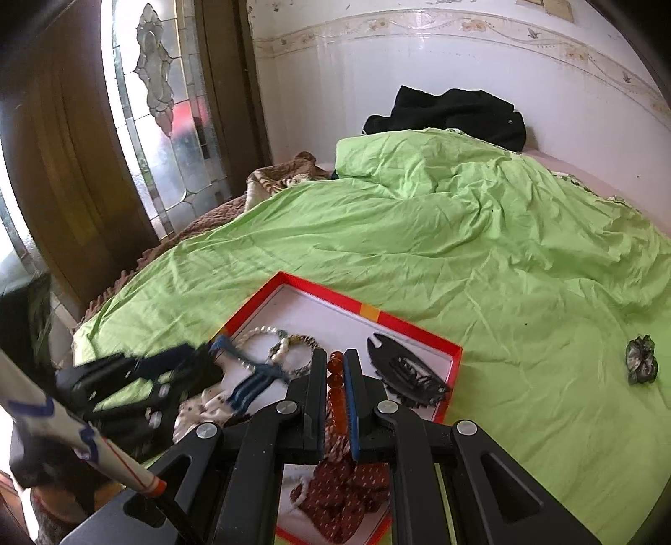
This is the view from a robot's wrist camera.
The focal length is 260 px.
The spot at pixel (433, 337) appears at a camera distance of 28.3 centimetres.
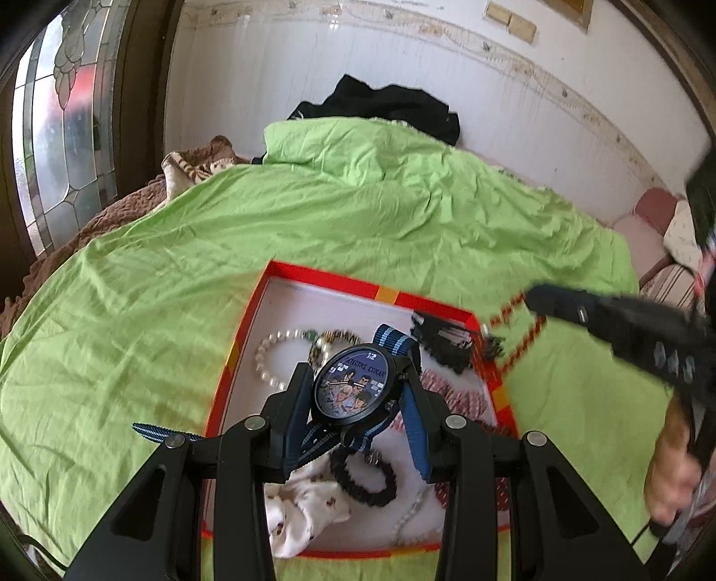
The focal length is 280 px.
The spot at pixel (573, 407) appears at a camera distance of 28.2 centimetres.
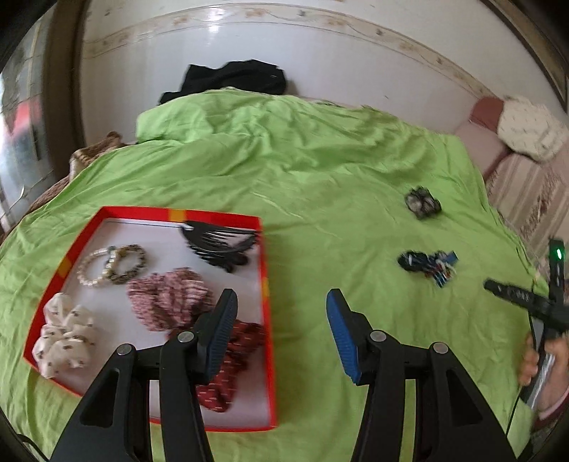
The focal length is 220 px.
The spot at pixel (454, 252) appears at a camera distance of 32.8 centimetres.
